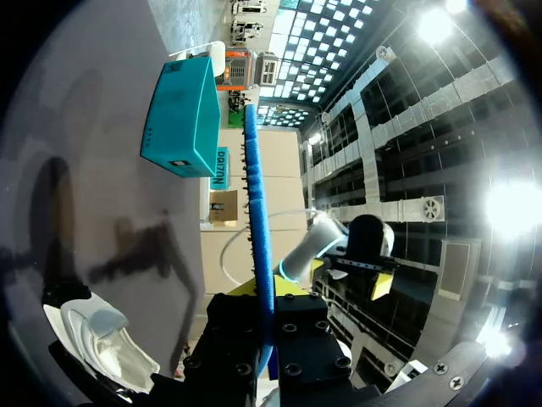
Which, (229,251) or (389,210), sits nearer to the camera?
(229,251)

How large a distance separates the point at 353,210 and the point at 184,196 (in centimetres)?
595.0

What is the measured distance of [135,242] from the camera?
31.1cm

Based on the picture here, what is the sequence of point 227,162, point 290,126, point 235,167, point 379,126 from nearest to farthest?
point 227,162 < point 235,167 < point 379,126 < point 290,126

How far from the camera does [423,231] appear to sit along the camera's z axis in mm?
3452

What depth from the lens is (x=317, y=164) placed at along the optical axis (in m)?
7.68

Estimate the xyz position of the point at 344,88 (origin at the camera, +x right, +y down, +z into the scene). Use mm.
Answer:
(3012, -4801, 5593)

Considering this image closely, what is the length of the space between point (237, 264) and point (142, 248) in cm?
192.9

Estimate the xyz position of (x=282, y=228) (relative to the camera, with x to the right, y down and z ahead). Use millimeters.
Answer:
(171, 274, 2364)

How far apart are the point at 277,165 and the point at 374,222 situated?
2.40m

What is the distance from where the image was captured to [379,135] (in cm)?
440.3

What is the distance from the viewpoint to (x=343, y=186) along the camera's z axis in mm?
6299

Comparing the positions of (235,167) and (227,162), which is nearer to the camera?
(227,162)

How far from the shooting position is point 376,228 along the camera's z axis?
0.27 meters

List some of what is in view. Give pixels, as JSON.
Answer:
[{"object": "insole", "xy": [256, 213]}, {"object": "white shoe", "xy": [102, 340]}]

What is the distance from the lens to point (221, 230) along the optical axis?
2237 mm

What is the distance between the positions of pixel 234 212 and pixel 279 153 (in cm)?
143.3

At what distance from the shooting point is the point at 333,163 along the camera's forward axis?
6605 millimetres
